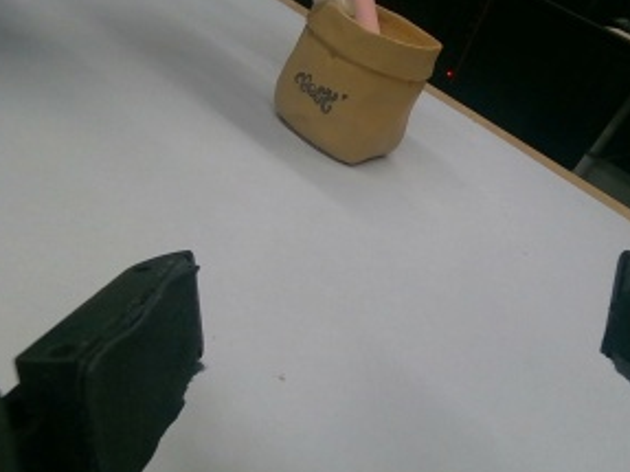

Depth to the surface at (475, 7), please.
Depth: 169.9 cm.

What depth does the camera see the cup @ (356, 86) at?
Its depth is about 26.0 cm.

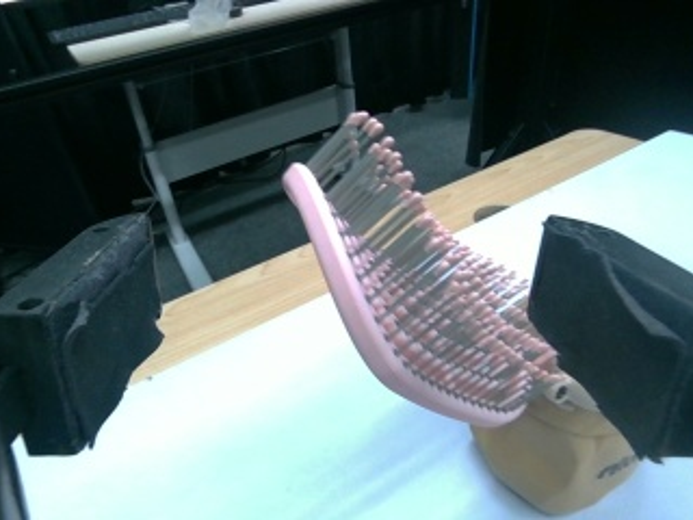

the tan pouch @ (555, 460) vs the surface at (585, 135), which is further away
The surface at (585, 135) is more distant.

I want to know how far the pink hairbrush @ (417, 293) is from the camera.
Roughly 10.2 cm from the viewpoint.

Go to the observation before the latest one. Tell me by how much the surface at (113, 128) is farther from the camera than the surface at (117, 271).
Around 6.8 cm deeper.

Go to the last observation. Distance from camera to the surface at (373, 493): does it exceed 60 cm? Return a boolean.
False

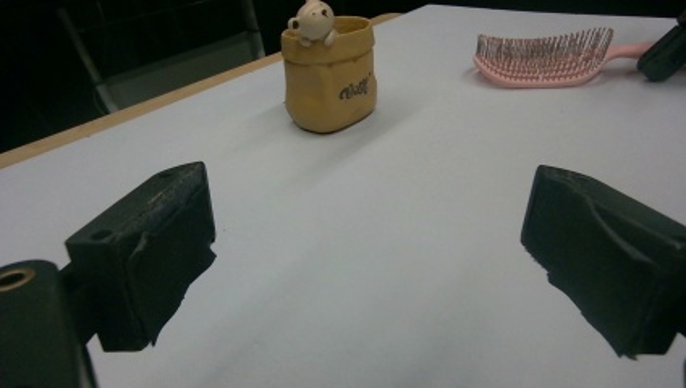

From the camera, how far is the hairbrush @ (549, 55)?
Somewhere near 34.6 cm.

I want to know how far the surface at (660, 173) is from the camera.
Looks like 22.4 cm.

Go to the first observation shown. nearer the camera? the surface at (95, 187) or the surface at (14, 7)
Going with the surface at (95, 187).

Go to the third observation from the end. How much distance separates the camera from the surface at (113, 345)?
Its depth is about 6.4 cm.

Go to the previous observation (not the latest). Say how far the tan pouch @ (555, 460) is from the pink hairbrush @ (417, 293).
They're about 15.1 cm apart.

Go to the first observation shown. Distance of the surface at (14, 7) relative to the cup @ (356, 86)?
22.0 cm

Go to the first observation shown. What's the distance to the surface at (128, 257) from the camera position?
The camera is 18.0 cm from the surface at (128, 257).

